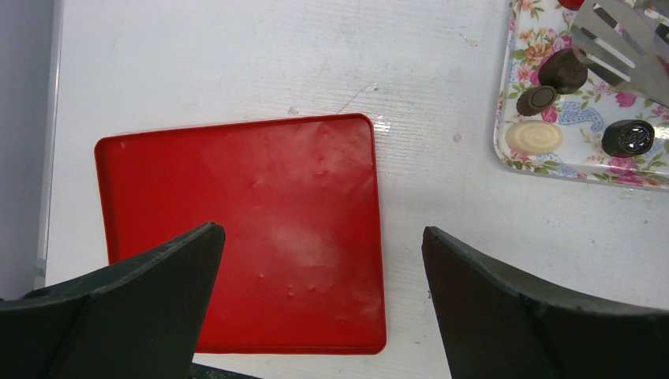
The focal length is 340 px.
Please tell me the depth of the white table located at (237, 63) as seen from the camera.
I'd estimate 295 millimeters.
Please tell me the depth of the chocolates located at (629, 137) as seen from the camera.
I'd estimate 241 millimeters.
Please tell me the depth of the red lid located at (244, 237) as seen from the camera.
I'd estimate 304 millimeters.
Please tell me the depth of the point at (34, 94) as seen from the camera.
I'd estimate 326 millimeters.
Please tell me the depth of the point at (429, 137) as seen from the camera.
I'd estimate 278 millimeters.
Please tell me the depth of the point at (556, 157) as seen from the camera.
I'd estimate 263 millimeters.
